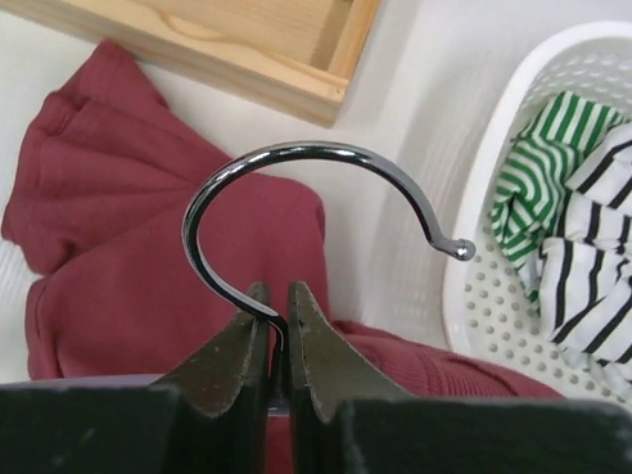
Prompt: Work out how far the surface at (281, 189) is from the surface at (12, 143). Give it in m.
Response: Just about 0.193 m.

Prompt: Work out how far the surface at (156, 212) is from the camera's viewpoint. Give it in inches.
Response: About 11.9 in.

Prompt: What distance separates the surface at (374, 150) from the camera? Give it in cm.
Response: The depth is 36.0 cm.

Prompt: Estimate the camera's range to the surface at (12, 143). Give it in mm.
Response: It's roughly 332 mm from the lens.

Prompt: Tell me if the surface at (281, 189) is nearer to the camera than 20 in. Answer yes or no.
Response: Yes.

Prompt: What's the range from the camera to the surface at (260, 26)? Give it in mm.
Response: About 354 mm from the camera.

